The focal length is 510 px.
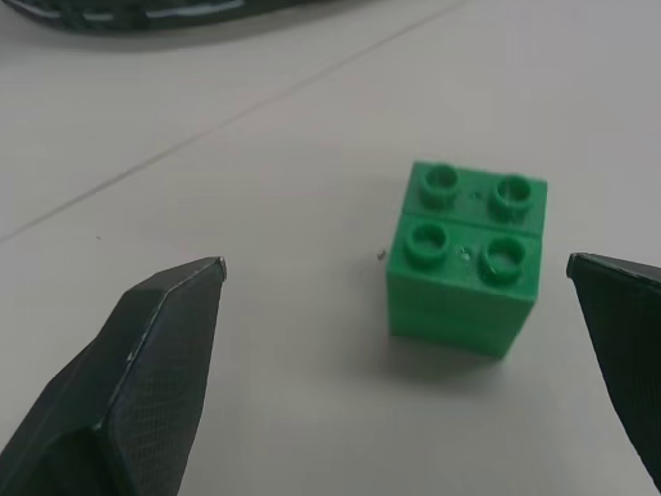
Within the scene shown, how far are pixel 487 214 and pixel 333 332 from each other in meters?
0.046

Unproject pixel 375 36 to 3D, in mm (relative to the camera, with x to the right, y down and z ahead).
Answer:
(17, -81, 190)

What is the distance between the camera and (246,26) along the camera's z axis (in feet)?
0.664

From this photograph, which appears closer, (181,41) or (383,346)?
(383,346)

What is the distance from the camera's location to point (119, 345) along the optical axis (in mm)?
65

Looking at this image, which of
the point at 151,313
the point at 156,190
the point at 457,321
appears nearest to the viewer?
the point at 151,313

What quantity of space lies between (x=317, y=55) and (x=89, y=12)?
9.9cm

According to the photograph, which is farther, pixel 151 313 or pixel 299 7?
pixel 299 7

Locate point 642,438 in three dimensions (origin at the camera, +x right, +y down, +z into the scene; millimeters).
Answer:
(47, 29, 75)

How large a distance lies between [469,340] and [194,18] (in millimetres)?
169

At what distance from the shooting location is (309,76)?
0.183m

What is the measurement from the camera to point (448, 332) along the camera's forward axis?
0.115 m

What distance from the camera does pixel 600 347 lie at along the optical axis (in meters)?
0.088

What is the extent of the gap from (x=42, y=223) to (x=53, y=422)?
12.4cm

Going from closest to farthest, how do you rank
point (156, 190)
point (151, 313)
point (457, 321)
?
1. point (151, 313)
2. point (457, 321)
3. point (156, 190)

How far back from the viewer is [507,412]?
0.109 meters

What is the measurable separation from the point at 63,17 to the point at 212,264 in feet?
0.590

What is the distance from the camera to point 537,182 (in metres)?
0.106

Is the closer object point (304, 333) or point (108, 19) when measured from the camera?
point (304, 333)

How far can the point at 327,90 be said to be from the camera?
0.582ft

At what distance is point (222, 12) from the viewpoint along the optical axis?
203mm

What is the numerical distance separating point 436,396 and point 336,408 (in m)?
0.023

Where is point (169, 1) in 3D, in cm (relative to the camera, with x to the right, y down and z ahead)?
(-6.4, -9.8, 19.9)
